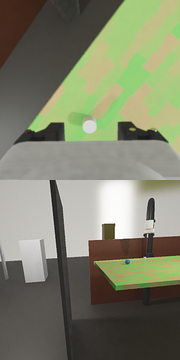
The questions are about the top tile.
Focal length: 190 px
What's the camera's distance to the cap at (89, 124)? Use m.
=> ~0.343 metres
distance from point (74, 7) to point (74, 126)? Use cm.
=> ~46.9 centimetres
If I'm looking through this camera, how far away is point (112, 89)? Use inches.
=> ~14.0 inches
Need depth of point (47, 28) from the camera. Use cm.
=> ~93.2 centimetres
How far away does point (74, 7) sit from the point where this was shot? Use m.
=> ~0.669 metres
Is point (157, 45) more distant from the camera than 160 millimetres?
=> yes
